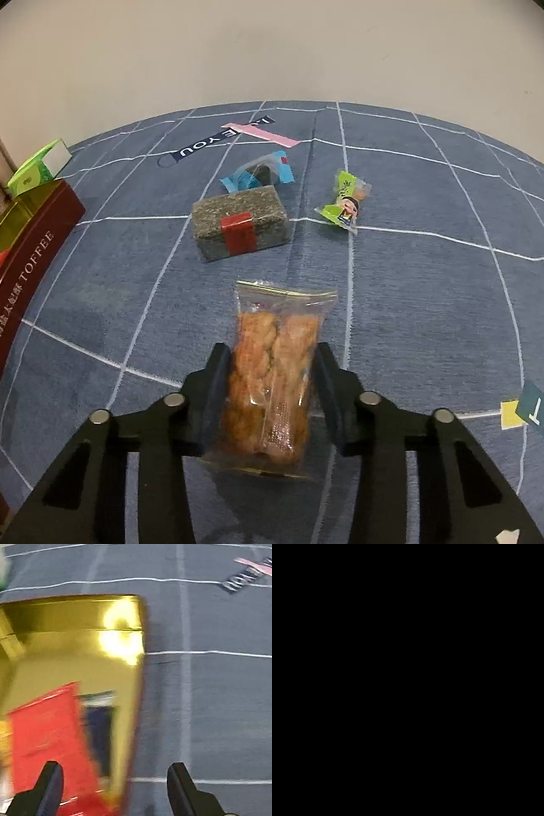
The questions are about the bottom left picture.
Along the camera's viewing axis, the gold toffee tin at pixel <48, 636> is 28.9 cm out.
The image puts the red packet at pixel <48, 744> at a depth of 16.1 cm.
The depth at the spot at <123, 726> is 22.0 cm.
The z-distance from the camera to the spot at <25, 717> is 18.2 cm.
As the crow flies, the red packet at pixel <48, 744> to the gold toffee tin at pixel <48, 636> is 16.0 cm.
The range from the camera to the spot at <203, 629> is 27.9 cm.
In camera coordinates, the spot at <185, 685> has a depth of 24.0 cm.
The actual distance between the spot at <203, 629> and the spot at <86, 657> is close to 12.4 cm.
